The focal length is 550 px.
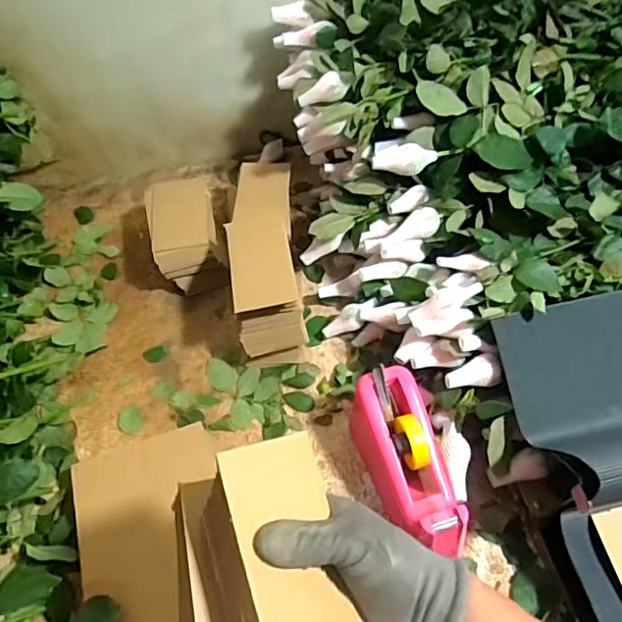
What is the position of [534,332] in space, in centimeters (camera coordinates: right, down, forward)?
(25.0, 2.4, 61.3)

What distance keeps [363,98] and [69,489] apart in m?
0.610

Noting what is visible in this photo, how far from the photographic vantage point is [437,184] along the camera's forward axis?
27.94 inches

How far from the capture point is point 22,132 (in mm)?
826

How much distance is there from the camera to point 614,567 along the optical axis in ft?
1.695

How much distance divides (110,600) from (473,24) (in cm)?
87.1

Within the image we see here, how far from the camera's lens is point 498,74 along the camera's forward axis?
75.2 cm

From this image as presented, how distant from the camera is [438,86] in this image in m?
0.737

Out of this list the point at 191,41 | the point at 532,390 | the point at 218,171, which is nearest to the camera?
the point at 532,390

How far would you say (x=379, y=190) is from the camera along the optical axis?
75.2 centimetres

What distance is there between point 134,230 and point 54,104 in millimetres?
224

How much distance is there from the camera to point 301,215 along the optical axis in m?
0.915

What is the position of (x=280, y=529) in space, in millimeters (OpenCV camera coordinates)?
(-19, 137, 343)

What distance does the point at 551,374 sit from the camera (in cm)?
60.9

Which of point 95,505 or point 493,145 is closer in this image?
point 95,505

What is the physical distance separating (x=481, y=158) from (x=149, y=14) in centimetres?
54.4

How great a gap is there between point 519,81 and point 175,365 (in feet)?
2.029

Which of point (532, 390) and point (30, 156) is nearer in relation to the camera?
point (532, 390)

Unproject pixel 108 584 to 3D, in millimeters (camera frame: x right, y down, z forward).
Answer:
(-212, 286, 574)

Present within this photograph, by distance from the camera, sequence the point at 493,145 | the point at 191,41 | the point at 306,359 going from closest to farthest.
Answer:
1. the point at 493,145
2. the point at 306,359
3. the point at 191,41

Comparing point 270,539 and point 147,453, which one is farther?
point 147,453

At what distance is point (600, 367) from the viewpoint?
0.604m

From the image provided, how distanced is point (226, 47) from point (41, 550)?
74.3 centimetres
